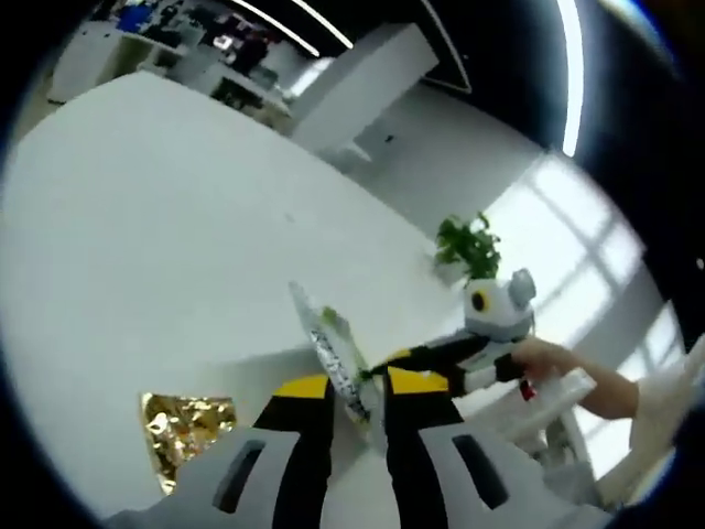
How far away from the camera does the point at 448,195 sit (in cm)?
251.8

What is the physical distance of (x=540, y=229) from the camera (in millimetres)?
1897

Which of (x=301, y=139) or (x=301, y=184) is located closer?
(x=301, y=184)

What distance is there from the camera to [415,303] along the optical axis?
20.08 inches

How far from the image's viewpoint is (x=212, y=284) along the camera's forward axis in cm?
17.2

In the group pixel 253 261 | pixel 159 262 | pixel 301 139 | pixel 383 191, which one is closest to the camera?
pixel 159 262

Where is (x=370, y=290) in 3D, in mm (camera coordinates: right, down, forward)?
(21, 44, 391)

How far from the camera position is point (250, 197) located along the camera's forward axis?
313 mm

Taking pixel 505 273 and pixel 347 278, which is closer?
pixel 347 278

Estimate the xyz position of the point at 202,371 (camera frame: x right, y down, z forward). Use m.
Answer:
(-0.103, 0.071, 0.118)

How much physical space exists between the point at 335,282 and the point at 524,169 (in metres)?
2.796

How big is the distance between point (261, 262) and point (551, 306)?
258.3 centimetres

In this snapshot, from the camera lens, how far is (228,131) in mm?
426

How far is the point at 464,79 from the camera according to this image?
2209 millimetres

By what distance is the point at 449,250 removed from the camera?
94.5 cm

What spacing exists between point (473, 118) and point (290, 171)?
9.926ft

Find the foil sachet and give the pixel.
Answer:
(331, 346)

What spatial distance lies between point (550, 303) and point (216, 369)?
8.619 ft
